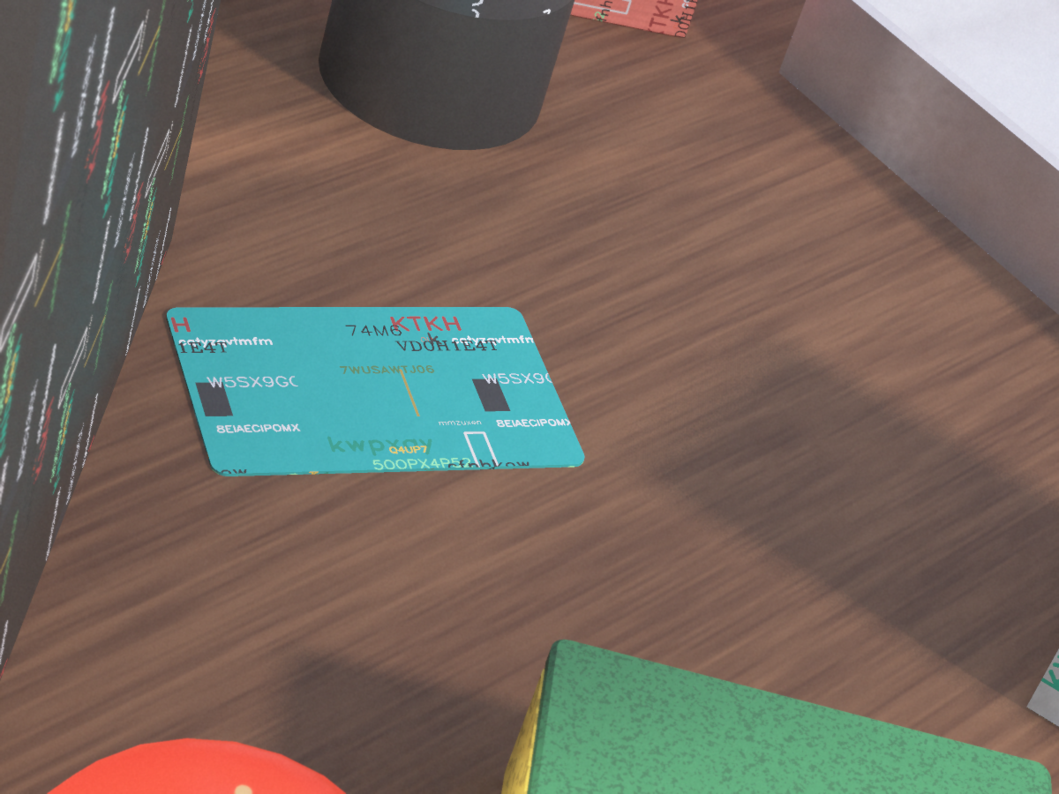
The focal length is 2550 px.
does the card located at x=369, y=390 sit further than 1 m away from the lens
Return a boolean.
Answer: false
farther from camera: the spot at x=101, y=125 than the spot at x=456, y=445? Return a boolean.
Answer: false
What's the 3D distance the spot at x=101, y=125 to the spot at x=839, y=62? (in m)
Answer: 0.337
